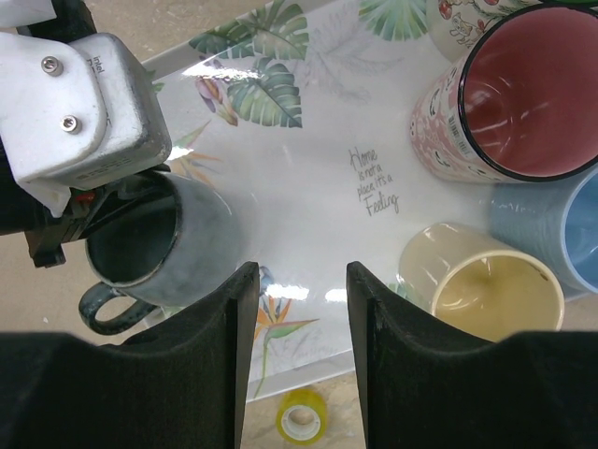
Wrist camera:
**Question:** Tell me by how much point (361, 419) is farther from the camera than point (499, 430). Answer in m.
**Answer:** 0.309 meters

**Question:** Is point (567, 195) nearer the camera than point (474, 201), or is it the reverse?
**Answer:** Point (567, 195)

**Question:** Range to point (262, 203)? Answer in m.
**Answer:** 0.318 meters

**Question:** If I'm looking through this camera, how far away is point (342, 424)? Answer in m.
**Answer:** 0.350 meters

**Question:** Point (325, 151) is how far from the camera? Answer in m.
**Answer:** 0.307 meters

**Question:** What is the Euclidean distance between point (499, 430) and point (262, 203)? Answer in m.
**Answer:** 0.288 meters

